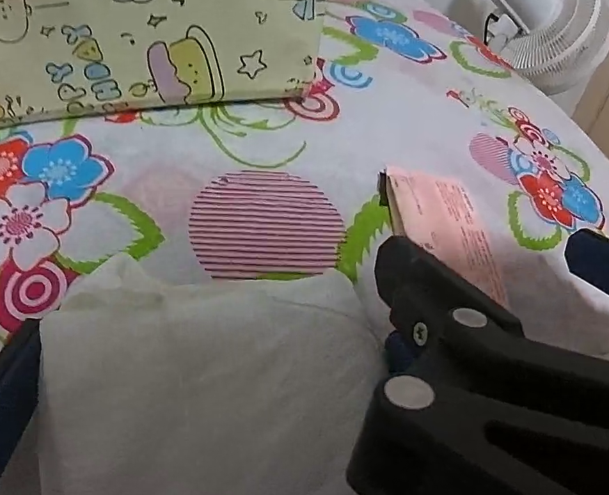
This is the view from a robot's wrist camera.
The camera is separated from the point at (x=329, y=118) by 20.7 cm.
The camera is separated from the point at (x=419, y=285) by 10.2 cm.
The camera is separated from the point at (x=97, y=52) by 14.6 cm.
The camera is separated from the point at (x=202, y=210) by 15.2 cm.
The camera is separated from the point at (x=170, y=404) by 8.1 cm.
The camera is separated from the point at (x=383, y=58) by 27.2 cm.
